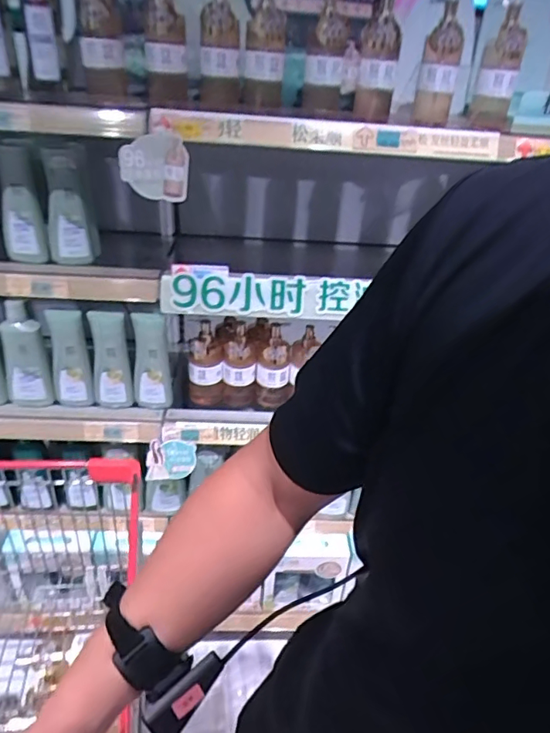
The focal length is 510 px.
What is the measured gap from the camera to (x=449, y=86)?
0.92 m

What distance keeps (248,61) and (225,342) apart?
0.52 metres

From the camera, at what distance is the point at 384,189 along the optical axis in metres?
1.25

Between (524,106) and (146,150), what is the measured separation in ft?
2.20

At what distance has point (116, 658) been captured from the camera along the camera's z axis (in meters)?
0.39

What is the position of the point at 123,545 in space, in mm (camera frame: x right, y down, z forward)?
(-355, 422, 1209)

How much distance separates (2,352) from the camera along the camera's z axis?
1.08 m

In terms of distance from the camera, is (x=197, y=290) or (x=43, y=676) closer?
(x=43, y=676)

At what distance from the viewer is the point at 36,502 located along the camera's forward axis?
1238 mm

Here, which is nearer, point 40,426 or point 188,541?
point 188,541

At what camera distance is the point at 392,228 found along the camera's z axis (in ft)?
4.23

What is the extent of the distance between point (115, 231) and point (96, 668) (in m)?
1.02

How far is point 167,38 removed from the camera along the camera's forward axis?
0.87 metres

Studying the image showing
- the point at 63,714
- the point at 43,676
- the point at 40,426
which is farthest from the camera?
the point at 40,426

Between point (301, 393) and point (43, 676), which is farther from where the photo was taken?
point (43, 676)

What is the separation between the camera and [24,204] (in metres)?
0.99

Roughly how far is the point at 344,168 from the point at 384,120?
0.31m

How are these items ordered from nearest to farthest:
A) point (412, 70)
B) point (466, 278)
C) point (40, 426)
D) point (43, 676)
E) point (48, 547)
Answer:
point (466, 278), point (43, 676), point (412, 70), point (40, 426), point (48, 547)

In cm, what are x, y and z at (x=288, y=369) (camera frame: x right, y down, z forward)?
(3.0, 0.6, 112.8)

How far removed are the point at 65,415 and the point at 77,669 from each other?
79.2 cm

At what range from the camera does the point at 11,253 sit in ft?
3.40

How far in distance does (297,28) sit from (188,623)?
101.6cm

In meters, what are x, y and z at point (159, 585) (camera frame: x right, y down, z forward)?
(-0.089, 0.170, 0.398)
